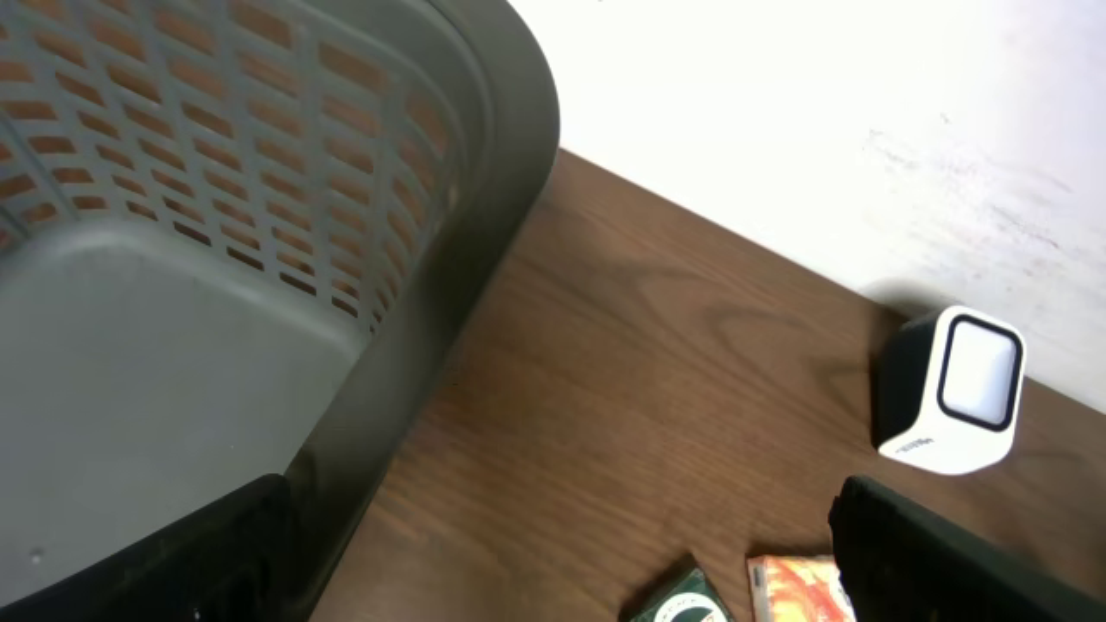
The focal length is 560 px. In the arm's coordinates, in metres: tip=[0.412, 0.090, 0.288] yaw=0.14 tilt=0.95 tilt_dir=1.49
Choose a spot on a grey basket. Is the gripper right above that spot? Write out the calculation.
Grey basket: pixel (263, 149)
Going straight down, the gripper lands at: (416, 568)
Gap right in the image ≈ -0.101 m
Gap up in the image ≈ 0.170 m
Image right, in the arm's axes = (cos(yaw), sin(yaw)) = (cos(0.14), sin(0.14)) = (0.990, 0.140)
Image up, in the arm's axes = (-sin(yaw), cos(yaw)) = (-0.140, 0.990)
Move = gap right × image right + gap up × image up = -0.101 × (0.990, 0.140) + 0.170 × (-0.140, 0.990) = (-0.124, 0.154) m
Goal = tip + move = (0.412, 0.090) + (-0.124, 0.154) = (0.288, 0.244) m
Length of the move = √((-0.124)² + 0.154²) = 0.198 m
Lined up (within 0.02 m)? 0.198 ≥ 0.02, so no
